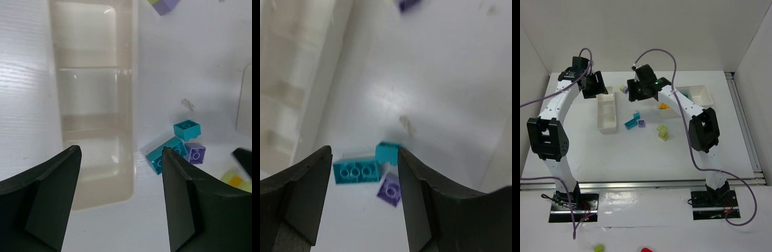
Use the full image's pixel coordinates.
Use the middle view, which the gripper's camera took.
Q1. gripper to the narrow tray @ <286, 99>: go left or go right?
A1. left

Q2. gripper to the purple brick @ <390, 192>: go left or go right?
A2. right

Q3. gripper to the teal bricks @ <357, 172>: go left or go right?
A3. left

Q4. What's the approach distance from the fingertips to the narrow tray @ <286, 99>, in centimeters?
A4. 14.4 cm

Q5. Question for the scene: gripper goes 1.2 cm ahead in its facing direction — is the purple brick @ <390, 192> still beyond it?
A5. yes

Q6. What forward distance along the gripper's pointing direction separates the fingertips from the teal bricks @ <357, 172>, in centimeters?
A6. 4.7 cm

